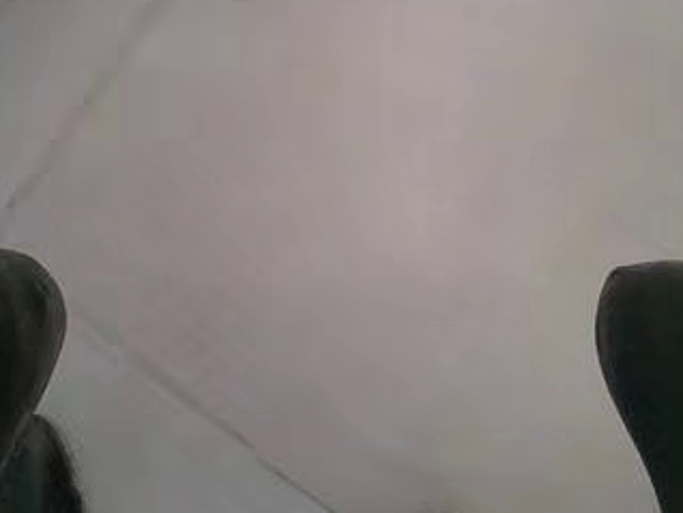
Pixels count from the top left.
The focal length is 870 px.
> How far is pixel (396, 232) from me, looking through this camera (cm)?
64.5
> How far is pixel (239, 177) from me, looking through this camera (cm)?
65.9
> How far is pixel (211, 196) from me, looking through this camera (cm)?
66.1
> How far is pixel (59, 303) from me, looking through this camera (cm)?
10.3
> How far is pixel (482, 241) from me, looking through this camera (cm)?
63.8
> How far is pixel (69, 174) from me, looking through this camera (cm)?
67.2
